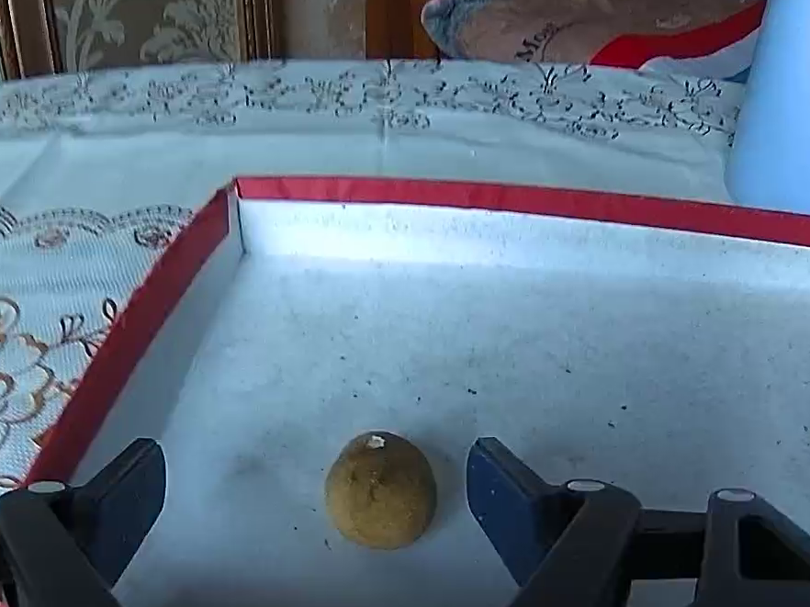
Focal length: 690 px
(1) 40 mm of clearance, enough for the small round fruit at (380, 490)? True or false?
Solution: true
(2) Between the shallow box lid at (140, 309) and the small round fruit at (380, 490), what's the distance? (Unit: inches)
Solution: 3.8
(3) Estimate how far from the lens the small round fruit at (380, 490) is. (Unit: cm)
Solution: 16.0
